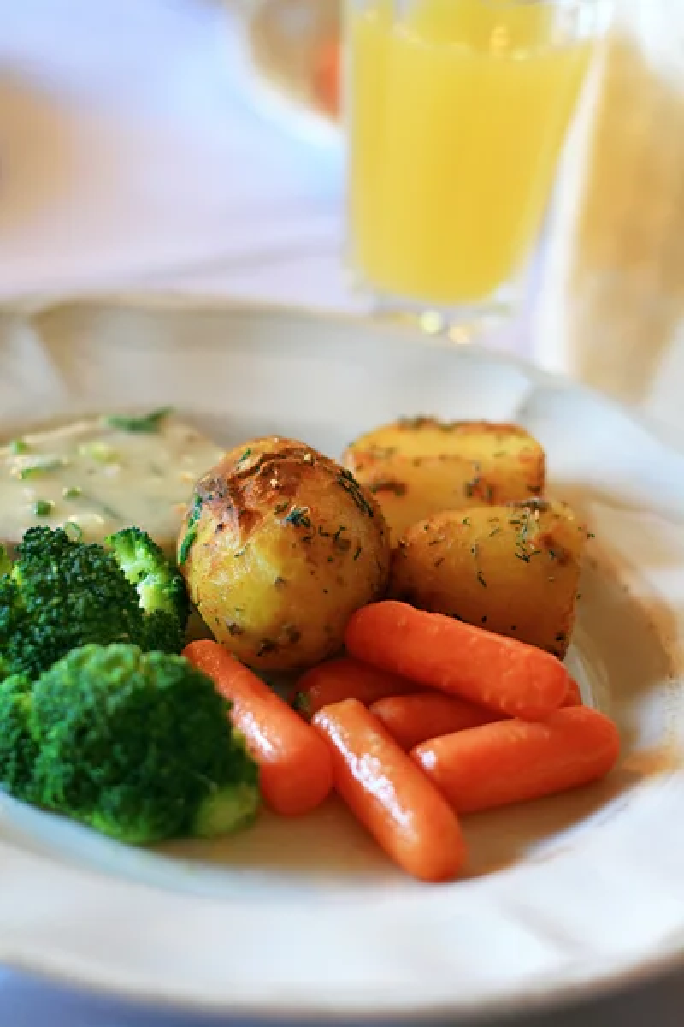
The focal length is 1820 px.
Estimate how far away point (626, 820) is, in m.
0.35
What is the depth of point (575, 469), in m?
0.47
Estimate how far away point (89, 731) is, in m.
0.34
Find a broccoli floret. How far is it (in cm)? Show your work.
Position in the image: (153, 587)
Endpoints: (125, 528), (180, 649)
Apparent size = sqrt((180 - 125)^2 + (649 - 528)^2) = 133 px
Physical size ≈ 2.9 cm
Depth = focal length * physical size / apparent size = 1820 * 2.9 / 133 = 39.7 cm
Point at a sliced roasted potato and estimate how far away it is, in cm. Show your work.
Position in the image: (445, 468)
Endpoints: (346, 466), (544, 461)
Apparent size = sqrt((544 - 346)^2 + (466 - 461)^2) = 198 px
Physical size ≈ 4.7 cm
Depth = focal length * physical size / apparent size = 1820 * 4.7 / 198 = 43.2 cm
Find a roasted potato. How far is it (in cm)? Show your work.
Position in the image: (281, 553)
Endpoints: (274, 437), (289, 668)
Apparent size = sqrt((289 - 274)^2 + (668 - 437)^2) = 231 px
Physical size ≈ 4.9 cm
Depth = focal length * physical size / apparent size = 1820 * 4.9 / 231 = 38.6 cm
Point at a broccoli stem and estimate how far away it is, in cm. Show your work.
Position in the image: (226, 812)
Endpoints: (190, 832), (257, 793)
Apparent size = sqrt((257 - 190)^2 + (832 - 793)^2) = 78 px
Physical size ≈ 1.5 cm
Depth = focal length * physical size / apparent size = 1820 * 1.5 / 78 = 35.0 cm
